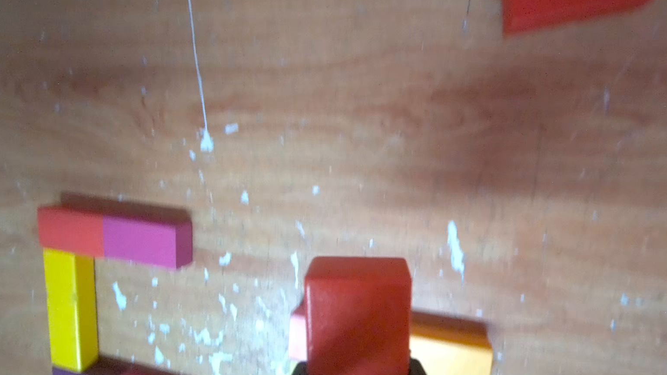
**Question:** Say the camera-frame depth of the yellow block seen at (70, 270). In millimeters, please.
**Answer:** Approx. 223 mm.

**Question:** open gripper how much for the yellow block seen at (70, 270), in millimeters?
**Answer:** Approx. 36 mm.

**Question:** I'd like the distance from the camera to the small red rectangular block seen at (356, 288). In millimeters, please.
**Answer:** Approx. 79 mm.

